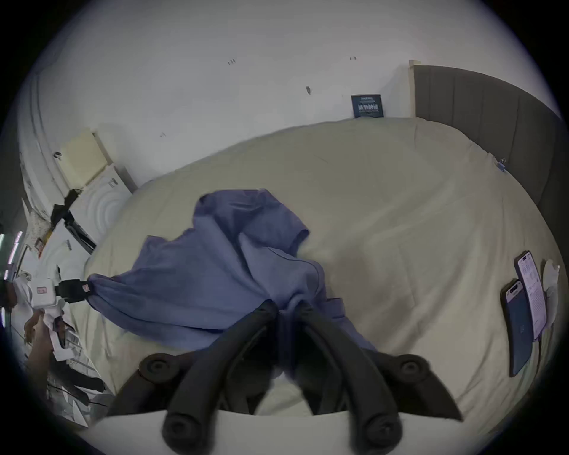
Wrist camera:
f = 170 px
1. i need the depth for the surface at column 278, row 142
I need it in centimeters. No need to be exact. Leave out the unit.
64
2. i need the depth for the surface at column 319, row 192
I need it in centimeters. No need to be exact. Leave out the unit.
33
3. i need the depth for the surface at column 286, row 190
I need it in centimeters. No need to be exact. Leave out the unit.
36
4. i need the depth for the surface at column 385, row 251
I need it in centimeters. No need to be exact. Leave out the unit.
20
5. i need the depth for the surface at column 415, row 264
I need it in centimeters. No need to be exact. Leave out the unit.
18
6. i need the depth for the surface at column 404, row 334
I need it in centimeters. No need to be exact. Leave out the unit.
13
